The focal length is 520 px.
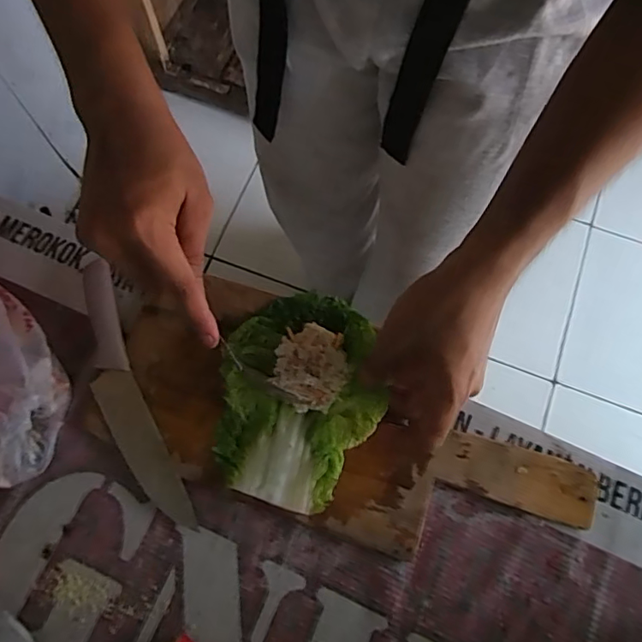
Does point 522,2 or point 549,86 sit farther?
point 549,86

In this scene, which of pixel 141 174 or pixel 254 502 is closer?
pixel 141 174

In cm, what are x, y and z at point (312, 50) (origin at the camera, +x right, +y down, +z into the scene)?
(-0.8, -25.1, 48.6)

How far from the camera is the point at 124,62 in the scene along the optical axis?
0.31m

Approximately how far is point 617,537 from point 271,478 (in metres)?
0.26

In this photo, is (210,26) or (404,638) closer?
(404,638)

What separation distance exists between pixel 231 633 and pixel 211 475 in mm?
105

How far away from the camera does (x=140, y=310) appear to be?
434 mm

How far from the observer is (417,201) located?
0.56 meters

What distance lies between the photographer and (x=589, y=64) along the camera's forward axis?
320 mm

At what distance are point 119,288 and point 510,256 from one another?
1.017 ft

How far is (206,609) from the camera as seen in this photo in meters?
0.36

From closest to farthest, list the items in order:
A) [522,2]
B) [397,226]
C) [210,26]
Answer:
[522,2]
[397,226]
[210,26]

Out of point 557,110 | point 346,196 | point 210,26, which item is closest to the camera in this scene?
point 557,110

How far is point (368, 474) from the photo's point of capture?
386 mm

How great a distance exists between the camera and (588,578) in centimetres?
36.8

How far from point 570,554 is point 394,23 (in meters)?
0.42

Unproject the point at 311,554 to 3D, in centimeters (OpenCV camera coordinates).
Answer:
(-0.7, 16.8, 37.6)

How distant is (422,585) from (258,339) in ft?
0.71

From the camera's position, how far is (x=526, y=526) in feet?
1.27

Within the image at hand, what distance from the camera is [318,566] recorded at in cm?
37.3

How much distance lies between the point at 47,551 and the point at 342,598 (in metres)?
0.21

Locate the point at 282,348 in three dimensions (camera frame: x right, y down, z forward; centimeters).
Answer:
(-2.9, 2.1, 39.5)
